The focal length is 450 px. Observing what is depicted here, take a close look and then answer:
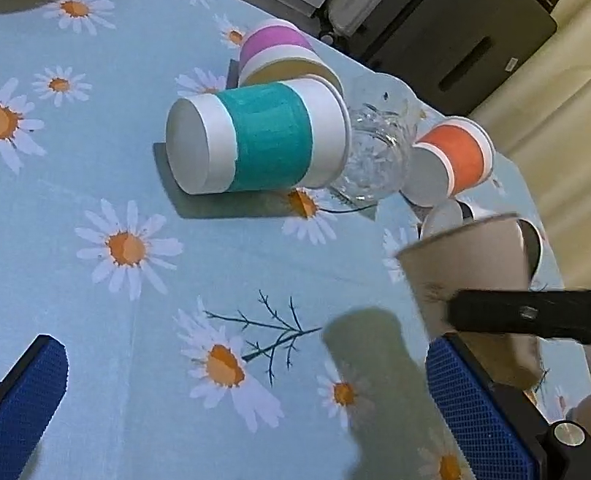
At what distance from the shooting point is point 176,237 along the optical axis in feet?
0.77

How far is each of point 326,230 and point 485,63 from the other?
110.7 cm

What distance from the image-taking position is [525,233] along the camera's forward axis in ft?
1.14

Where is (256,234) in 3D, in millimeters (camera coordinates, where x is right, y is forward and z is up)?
(-23, 269, 3)

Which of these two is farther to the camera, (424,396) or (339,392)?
(424,396)

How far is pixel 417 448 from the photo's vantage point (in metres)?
0.26

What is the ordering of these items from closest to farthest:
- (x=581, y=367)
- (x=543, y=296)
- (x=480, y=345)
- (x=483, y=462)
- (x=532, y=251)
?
(x=483, y=462) → (x=543, y=296) → (x=480, y=345) → (x=532, y=251) → (x=581, y=367)

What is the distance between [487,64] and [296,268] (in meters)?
1.16

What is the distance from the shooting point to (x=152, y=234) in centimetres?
22.7

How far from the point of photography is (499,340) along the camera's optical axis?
18.6 cm

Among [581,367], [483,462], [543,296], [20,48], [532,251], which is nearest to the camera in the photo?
[483,462]

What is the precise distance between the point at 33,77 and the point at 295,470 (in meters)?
0.27

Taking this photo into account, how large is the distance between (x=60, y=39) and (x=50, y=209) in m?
0.14

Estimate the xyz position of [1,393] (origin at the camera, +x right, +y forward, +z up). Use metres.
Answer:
(-0.061, 0.076, -0.034)

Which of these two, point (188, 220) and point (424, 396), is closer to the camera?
point (188, 220)

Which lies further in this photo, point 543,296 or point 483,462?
point 543,296

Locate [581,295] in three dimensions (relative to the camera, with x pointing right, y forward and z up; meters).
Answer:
(0.105, 0.141, -0.021)

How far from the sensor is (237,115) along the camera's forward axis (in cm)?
22.5

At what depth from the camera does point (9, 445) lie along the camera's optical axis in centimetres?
7.4

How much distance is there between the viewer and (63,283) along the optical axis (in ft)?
0.61

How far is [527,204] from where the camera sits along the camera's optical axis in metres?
0.59

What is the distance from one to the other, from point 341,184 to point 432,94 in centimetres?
105.3

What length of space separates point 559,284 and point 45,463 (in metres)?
0.59
